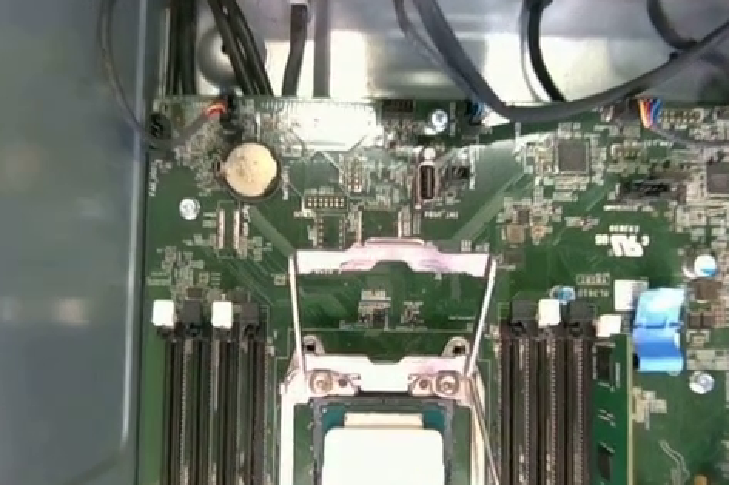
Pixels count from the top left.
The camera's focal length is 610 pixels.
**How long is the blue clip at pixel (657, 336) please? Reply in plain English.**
Probably 1.2 inches.

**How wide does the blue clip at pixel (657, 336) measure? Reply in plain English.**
Probably around 0.7 inches.

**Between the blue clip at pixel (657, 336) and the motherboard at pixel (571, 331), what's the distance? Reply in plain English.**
The distance is about 1.4 inches.

